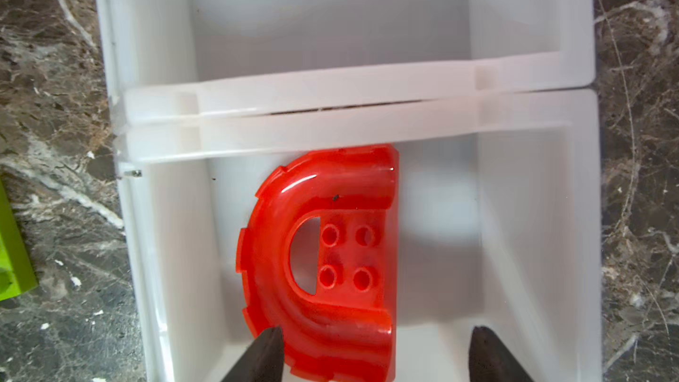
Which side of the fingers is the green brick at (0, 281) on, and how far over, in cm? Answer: 18.7 centimetres left
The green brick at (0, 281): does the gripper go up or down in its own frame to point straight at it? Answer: down
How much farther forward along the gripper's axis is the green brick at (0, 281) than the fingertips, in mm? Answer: 58 millimetres
